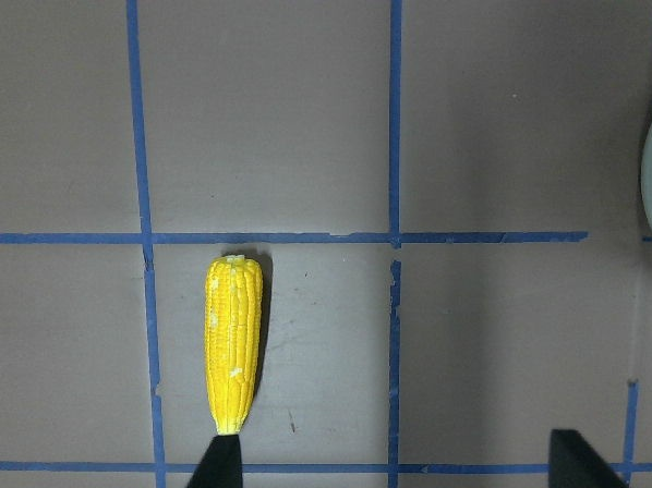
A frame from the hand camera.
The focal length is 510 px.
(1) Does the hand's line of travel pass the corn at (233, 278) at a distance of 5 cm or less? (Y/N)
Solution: N
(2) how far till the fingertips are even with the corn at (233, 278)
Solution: 28.6 cm forward.
